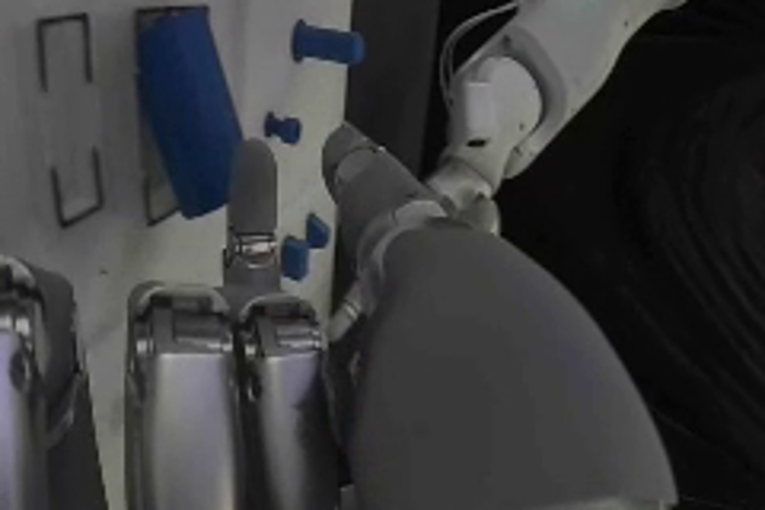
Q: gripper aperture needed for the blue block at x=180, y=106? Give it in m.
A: ~0.033 meters.
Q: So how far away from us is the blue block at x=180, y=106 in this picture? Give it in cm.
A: ~14.2 centimeters.
